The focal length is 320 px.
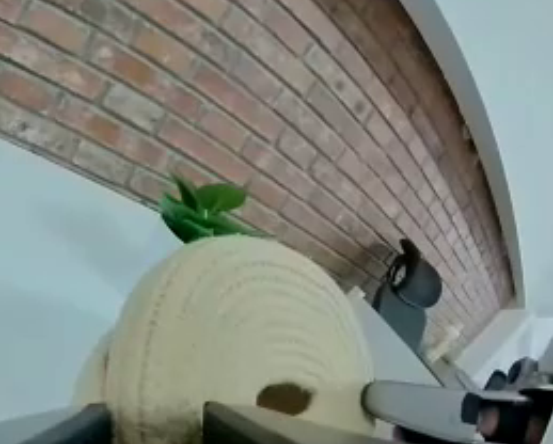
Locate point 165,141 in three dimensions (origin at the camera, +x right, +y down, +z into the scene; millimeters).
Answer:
(-210, -162, 603)

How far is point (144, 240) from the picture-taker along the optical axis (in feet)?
1.614

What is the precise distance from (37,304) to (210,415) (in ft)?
0.760

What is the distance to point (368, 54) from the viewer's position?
0.761 m

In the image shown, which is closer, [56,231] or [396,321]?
[56,231]

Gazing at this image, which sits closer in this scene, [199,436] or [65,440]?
[65,440]

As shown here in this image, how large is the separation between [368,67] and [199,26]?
42.3 centimetres

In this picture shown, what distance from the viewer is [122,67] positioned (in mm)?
498

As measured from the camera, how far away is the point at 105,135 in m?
0.533

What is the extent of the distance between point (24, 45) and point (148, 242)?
0.403 m

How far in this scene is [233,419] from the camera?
90mm

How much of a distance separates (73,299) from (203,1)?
55.2 centimetres

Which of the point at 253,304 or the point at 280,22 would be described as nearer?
the point at 253,304

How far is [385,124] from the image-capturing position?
2.927ft

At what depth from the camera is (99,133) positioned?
0.525 metres

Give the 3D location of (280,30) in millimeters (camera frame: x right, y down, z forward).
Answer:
(28, -382, 627)

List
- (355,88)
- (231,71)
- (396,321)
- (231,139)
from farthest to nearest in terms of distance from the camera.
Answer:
(396,321), (355,88), (231,139), (231,71)

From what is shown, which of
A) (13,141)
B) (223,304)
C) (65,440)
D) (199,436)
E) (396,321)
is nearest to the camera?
(65,440)

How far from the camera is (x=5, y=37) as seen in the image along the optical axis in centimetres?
36.4

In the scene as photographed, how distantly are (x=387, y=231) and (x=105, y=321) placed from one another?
1.000m

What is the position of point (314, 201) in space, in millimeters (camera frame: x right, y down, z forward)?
(101, -53, 888)

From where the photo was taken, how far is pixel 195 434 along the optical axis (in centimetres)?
9.4

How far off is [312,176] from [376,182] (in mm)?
241
